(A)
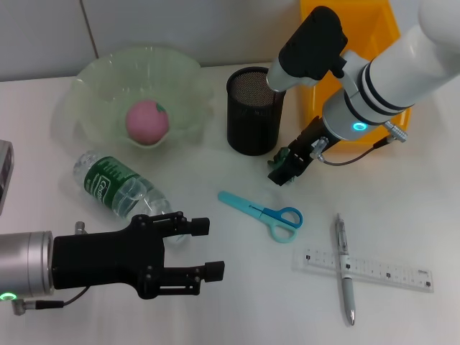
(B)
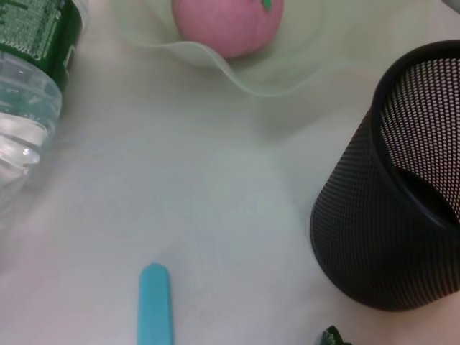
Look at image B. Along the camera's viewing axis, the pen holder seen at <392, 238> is 15.5 centimetres out.
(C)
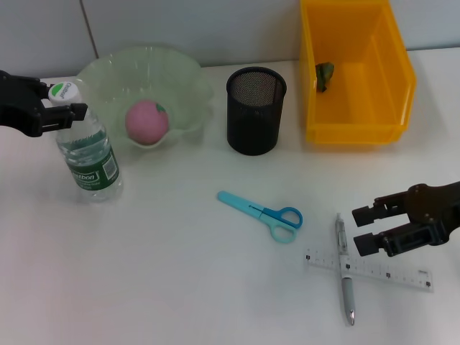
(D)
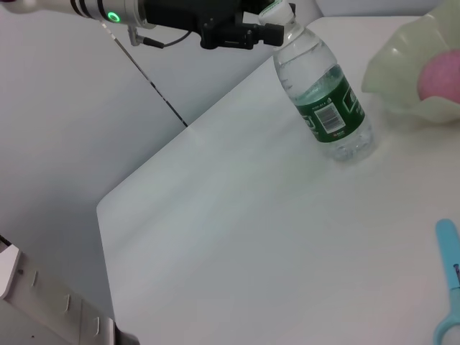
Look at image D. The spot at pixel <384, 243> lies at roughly 38.0 centimetres from the camera.
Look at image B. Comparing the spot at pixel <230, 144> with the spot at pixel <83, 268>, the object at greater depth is the spot at pixel <230, 144>.
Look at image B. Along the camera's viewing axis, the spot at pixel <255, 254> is 22.7 centimetres out.
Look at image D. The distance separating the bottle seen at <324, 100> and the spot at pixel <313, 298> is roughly 19.4 centimetres.
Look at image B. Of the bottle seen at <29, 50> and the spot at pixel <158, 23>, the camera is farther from the spot at pixel <158, 23>.
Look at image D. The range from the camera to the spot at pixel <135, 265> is 59.9 centimetres.
